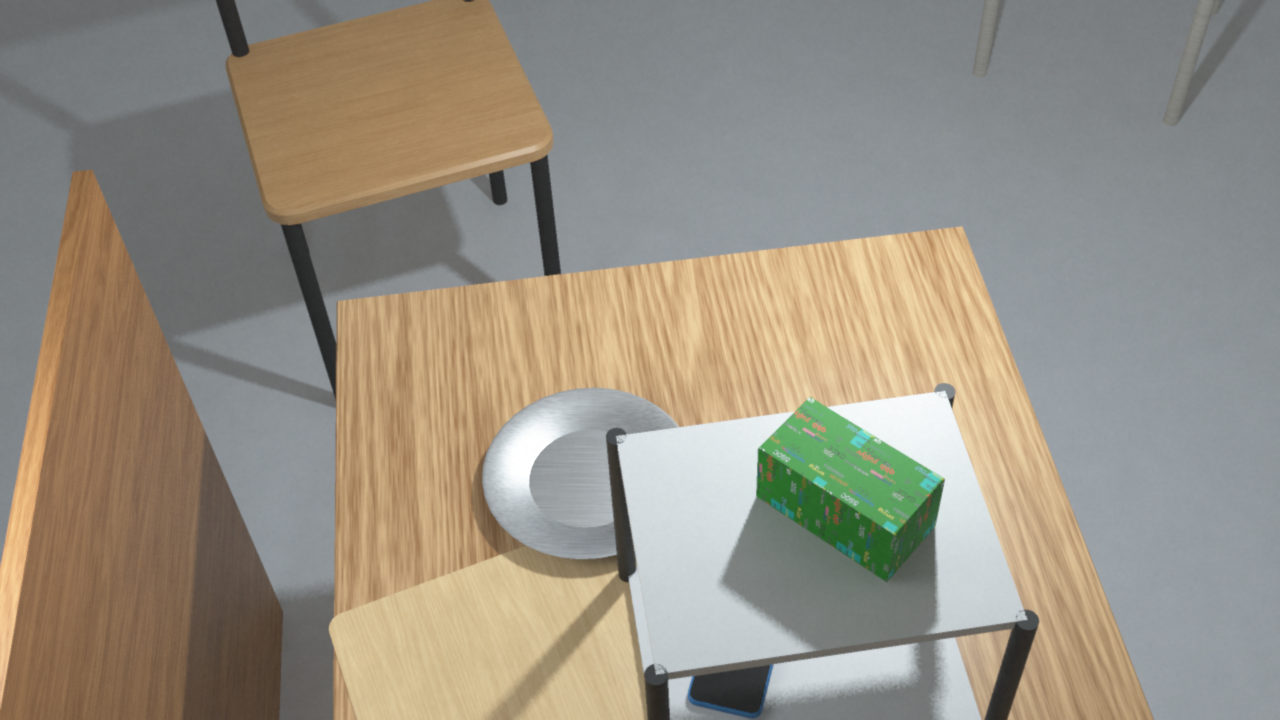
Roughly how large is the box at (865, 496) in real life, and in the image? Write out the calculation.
Physical span ≈ 14.6 cm
Edge pixels: (771, 435), (925, 536)
Span in the image = sqrt((925 - 771)^2 + (536 - 435)^2) = 184 px
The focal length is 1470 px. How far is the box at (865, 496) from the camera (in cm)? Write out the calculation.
Depth = focal length * physical span / span in the image = 1470 * 14.6 / 184 = 116.6 cm
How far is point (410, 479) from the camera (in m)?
1.54
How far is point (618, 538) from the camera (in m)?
1.39
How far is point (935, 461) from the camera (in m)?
1.25
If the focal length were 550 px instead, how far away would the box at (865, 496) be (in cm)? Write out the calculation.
Depth = focal length * physical span / span in the image = 550 * 14.6 / 184 = 43.6 cm
